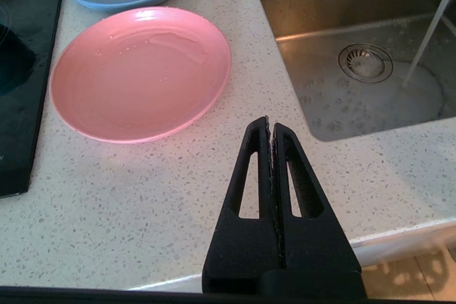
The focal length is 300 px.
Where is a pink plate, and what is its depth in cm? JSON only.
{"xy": [139, 77], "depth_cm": 36.5}
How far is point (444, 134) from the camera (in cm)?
30.2
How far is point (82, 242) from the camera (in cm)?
26.3
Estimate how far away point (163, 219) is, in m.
0.270
